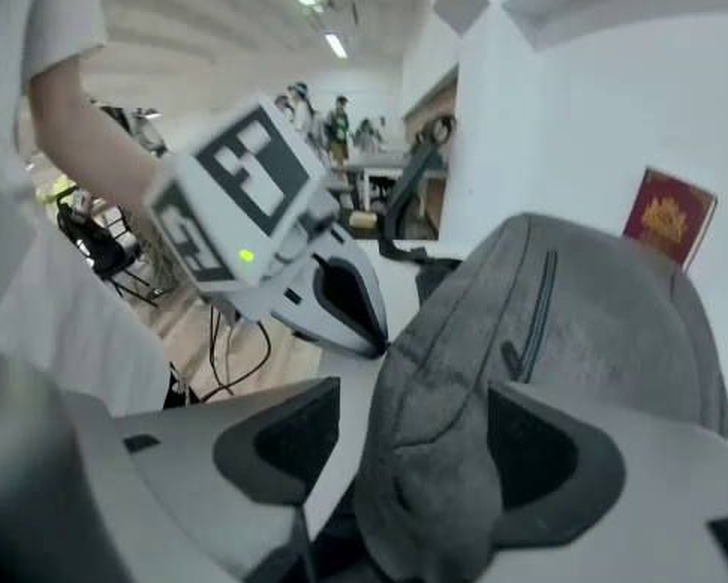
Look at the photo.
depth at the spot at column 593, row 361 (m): 0.12
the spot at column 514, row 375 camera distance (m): 0.14
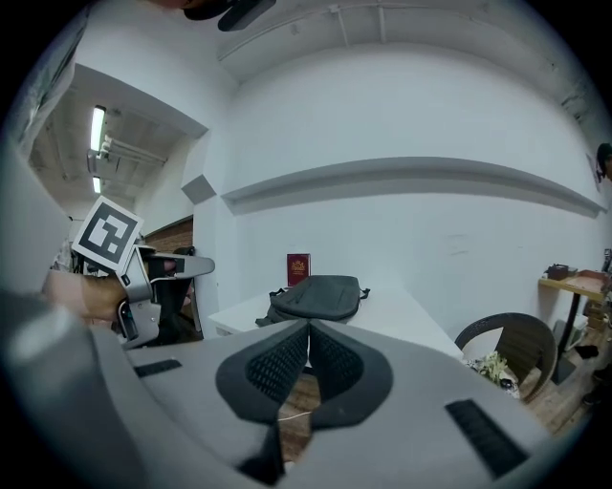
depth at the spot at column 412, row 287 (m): 0.73
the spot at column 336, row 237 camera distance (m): 0.90
